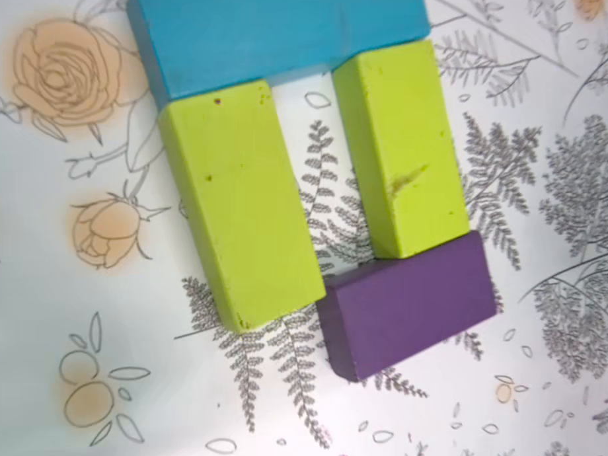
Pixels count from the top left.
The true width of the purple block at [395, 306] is 3cm.
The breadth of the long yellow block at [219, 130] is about 3cm.
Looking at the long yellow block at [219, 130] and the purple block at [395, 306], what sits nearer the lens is the long yellow block.
